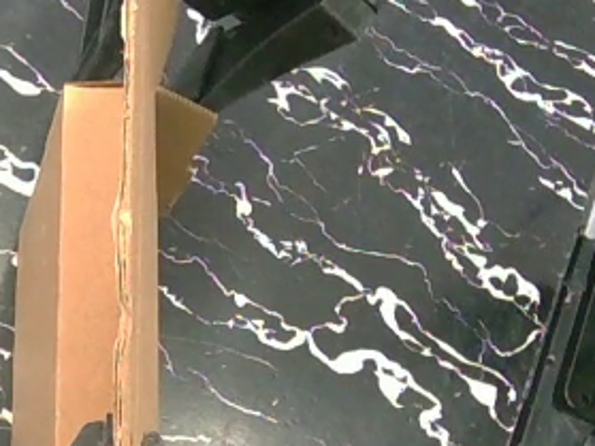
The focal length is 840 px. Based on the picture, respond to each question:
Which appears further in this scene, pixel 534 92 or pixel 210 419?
pixel 534 92

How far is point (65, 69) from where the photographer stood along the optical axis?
18.20 inches

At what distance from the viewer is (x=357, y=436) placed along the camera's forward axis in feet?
1.47

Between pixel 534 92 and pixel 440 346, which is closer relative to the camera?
pixel 440 346

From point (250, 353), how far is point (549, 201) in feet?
0.83

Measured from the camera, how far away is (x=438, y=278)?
0.52m

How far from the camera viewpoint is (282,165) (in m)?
0.50

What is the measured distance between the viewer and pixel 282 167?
50.2cm

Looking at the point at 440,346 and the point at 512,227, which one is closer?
the point at 440,346

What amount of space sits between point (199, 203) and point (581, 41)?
0.35 metres

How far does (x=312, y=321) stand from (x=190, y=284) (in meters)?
0.07

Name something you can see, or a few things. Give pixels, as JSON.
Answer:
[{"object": "plain brown corrugated-cardboard paper box", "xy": [109, 233]}]

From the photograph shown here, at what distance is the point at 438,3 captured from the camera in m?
0.63

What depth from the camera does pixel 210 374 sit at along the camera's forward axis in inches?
16.68

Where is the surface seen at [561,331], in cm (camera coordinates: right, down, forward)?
(16.0, 6.9, 54.8)

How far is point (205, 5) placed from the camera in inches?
14.59

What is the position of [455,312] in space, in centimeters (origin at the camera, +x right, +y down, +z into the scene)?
(9.1, 5.4, 51.6)

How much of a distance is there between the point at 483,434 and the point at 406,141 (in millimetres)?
186
